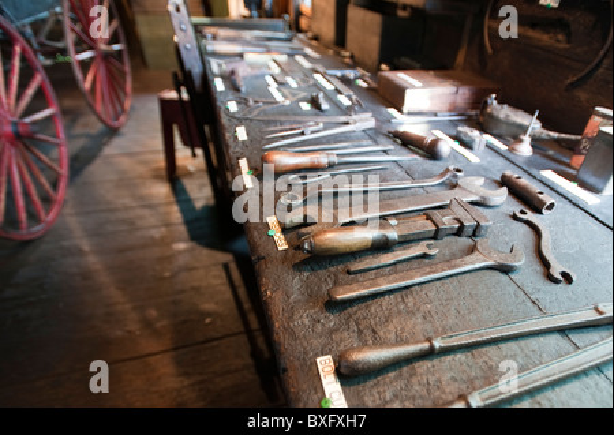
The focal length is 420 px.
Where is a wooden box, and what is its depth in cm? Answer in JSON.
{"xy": [434, 90], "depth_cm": 101.0}
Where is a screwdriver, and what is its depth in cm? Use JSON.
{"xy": [321, 160], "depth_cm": 77.4}
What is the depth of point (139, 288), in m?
1.187
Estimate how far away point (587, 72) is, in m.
0.784
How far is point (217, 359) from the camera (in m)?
1.023
